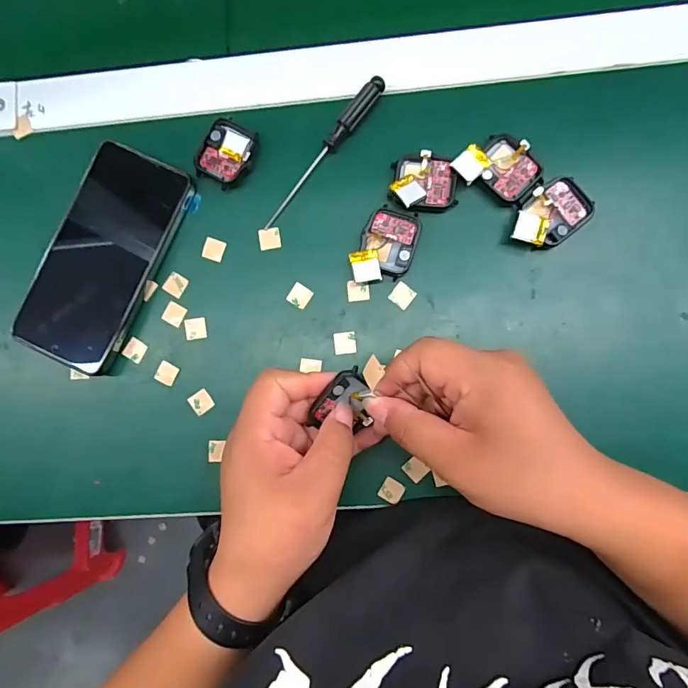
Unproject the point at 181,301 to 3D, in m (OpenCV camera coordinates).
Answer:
(-0.121, -0.032, 0.329)

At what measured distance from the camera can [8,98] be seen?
0.34 meters

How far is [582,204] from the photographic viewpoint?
30.3 centimetres

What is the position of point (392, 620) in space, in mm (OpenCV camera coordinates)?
(27, 152, 241)

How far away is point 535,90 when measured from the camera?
1.025ft

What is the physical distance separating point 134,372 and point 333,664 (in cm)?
23.3

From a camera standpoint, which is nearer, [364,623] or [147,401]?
[364,623]

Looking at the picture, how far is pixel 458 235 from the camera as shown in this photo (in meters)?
0.31

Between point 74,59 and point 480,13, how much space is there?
0.52 meters

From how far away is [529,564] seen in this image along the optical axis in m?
0.26

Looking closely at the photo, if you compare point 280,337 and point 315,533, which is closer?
point 315,533

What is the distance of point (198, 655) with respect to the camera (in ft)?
0.87

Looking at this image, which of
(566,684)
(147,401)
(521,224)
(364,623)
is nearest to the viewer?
(566,684)

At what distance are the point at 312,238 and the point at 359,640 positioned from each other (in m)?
0.26

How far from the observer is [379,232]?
31.1 cm

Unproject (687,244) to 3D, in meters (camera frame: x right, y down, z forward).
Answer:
(0.243, -0.071, 0.312)

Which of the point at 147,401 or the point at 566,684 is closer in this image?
the point at 566,684

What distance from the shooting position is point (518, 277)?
31.3 cm

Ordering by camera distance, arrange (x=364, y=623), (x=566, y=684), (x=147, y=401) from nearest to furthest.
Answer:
1. (x=566, y=684)
2. (x=364, y=623)
3. (x=147, y=401)

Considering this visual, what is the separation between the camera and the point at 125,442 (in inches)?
12.91

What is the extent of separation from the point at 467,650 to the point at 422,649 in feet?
0.07

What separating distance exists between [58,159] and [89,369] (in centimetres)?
17.4

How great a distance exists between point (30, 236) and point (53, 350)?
0.359 feet
